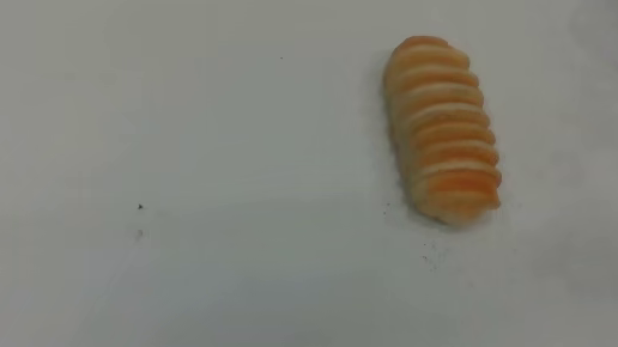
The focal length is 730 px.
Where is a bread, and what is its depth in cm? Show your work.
Location: (442, 135)
Opposite edges: (394, 142), (488, 117)
Size in the image = √((488 - 394)² + (142 - 117)²) = 97 px
True size ≈ 6.4 cm
Distance = focal length · true size / size in the image = 730 · 6.4 / 97 = 48.2 cm
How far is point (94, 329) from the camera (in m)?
0.457
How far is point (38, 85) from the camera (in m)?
0.542
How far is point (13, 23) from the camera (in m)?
0.569
